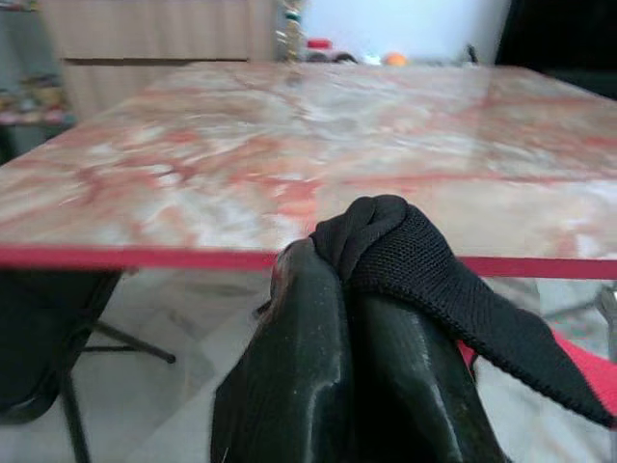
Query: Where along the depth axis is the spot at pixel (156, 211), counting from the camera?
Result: 12.3 inches
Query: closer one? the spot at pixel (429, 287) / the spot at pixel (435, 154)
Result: the spot at pixel (429, 287)
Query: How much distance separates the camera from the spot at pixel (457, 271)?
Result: 2.9 inches
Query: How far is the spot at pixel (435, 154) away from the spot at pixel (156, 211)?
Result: 11.5 inches
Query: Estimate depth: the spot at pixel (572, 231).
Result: 11.7 inches
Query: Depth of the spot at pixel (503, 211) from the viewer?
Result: 12.6 inches
